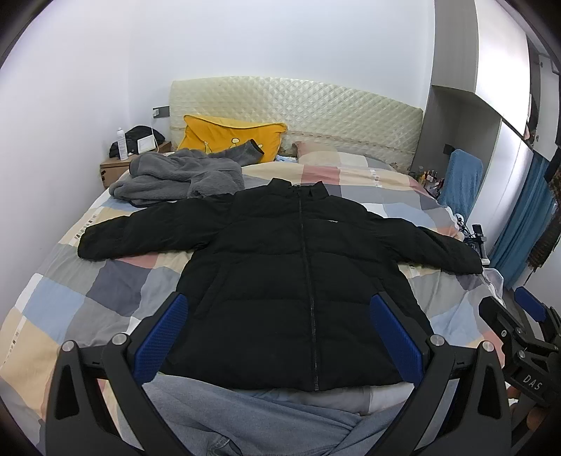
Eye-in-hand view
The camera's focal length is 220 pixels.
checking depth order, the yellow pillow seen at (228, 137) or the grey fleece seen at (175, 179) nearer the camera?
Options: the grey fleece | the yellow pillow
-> the grey fleece
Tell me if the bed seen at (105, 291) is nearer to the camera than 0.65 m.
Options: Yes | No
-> Yes
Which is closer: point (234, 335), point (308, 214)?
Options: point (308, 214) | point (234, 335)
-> point (234, 335)
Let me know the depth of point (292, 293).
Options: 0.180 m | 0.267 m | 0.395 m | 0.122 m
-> 0.395 m
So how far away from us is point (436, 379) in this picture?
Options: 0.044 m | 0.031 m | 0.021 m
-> 0.044 m
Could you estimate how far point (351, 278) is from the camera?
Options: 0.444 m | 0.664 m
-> 0.444 m
